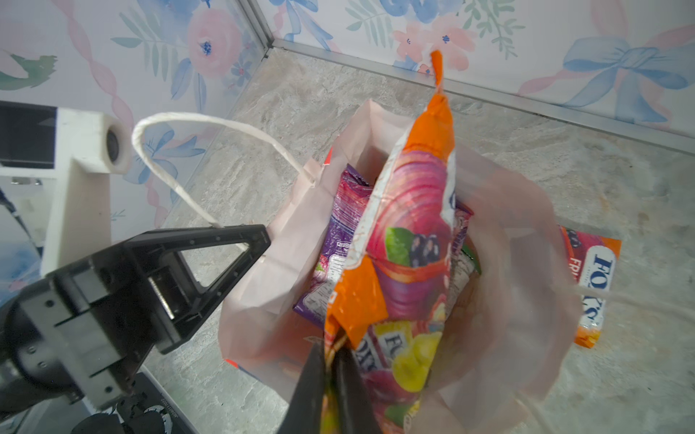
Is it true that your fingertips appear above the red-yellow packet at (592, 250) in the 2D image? No
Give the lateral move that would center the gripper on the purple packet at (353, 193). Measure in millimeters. Right 22 millimeters
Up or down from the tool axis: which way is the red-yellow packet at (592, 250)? Down
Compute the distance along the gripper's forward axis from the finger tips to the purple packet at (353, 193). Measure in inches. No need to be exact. 5 inches
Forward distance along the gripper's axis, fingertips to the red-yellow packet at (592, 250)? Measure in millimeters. 193 millimeters
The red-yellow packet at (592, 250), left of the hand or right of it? Right
